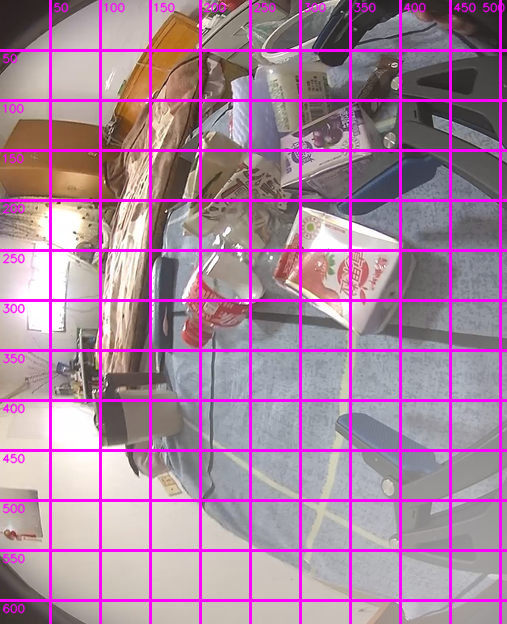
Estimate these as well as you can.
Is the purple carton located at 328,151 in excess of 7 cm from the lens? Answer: Yes
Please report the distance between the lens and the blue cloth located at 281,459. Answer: 18.0 cm
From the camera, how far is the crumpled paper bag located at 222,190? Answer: 15.4 cm
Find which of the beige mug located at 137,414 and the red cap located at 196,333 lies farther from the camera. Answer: The beige mug
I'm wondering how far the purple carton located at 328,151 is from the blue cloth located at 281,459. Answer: 23.5 cm
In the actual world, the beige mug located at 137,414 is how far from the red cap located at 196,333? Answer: 16.9 cm
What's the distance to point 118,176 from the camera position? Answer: 150.6 cm
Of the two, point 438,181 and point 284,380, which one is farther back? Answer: Point 284,380
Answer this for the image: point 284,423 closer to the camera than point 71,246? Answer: Yes
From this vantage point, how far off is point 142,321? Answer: 60.4 cm
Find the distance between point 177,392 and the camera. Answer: 31.6 cm
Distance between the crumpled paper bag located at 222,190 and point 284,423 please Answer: 18.5 cm
